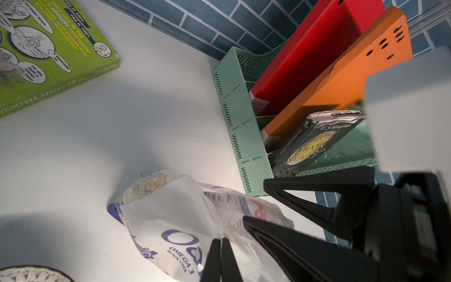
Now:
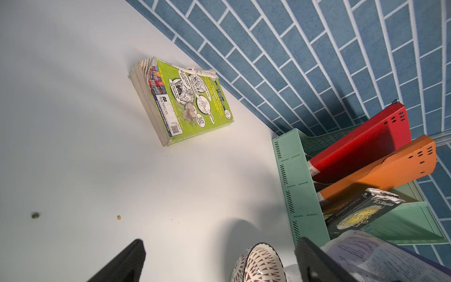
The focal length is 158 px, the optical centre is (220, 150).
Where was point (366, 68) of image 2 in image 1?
out of view
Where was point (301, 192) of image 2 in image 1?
[245, 133]
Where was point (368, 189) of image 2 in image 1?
[310, 116]
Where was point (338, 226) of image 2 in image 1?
[289, 163]
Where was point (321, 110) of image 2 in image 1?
[269, 8]
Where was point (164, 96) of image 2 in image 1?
out of view
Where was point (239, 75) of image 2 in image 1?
out of view
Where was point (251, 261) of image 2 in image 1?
hidden
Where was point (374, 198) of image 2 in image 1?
[318, 126]
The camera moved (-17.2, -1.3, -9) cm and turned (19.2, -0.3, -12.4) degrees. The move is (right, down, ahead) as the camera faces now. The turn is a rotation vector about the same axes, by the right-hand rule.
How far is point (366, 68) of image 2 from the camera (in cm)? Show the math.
In image 1: out of view, so can't triangulate
Depth by eye ≈ 40.6 cm
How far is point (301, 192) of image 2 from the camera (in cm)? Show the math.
In image 1: (245, 133)
Lens distortion: small
Without the rotation = (245, 133) rotated by (-19.2, 0.3, 12.4) degrees = (244, 192)
Disparity in x = 244 - 301 = -57 px
Pixels from centre = 244 - 220 = 24 px
Depth = (focal length × move right - pixels from centre × move ahead) / disparity = (158 × (-17.2) - 24 × (-9)) / (-57) = (-2717.6 - (-216)) / (-57) = -2501.6 / (-57) = 43.9 cm
